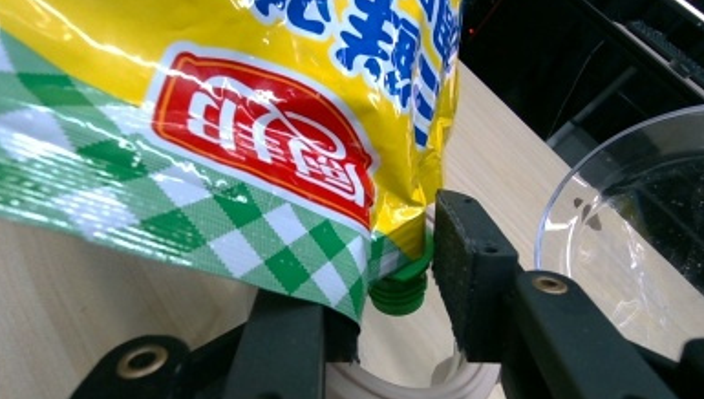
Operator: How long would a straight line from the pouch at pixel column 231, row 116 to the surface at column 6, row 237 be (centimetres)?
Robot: approximately 15.5 centimetres
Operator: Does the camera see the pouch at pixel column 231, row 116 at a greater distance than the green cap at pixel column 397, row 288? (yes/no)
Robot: no
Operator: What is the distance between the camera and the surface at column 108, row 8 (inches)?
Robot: approximately 2.7 inches
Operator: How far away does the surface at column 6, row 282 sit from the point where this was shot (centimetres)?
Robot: approximately 15.3 centimetres
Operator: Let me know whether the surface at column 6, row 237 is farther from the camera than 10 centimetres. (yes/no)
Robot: yes
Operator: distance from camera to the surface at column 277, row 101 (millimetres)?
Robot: approximately 74 millimetres
